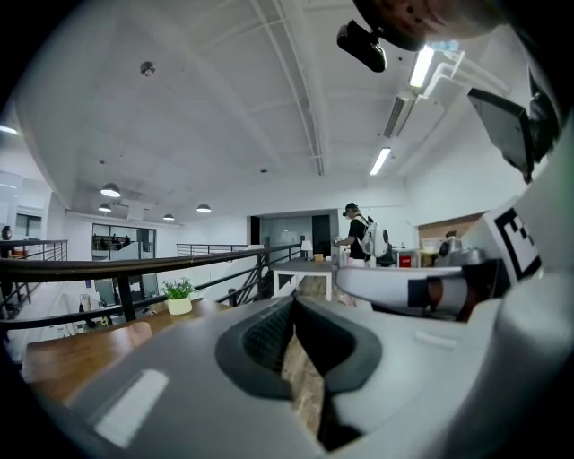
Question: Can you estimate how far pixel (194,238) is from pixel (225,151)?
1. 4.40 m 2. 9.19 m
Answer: 1.

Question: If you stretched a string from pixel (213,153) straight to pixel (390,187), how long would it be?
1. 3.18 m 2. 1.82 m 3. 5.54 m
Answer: 3.

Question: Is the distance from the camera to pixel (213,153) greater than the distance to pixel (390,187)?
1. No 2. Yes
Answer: 1.

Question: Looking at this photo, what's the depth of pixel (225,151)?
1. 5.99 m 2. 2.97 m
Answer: 2.

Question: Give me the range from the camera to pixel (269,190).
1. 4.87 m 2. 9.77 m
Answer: 1.

